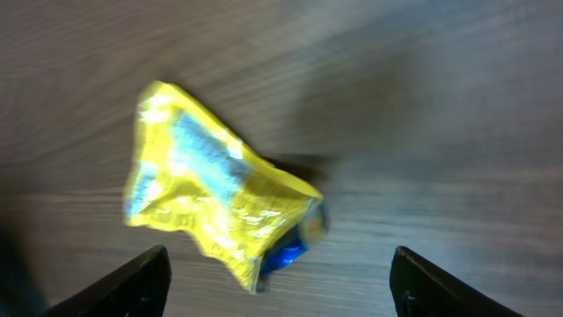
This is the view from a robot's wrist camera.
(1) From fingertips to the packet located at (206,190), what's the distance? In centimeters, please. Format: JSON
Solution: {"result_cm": 13.6}
